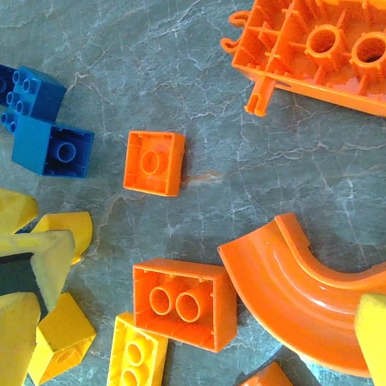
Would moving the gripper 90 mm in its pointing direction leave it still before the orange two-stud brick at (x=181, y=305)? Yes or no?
No
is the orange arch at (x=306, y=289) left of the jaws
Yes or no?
No
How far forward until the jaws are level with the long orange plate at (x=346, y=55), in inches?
Around 2.1 in
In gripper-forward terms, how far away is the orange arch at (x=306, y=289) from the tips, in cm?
Around 2.3 cm
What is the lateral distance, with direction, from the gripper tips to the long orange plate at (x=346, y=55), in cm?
Right: 5.3 cm
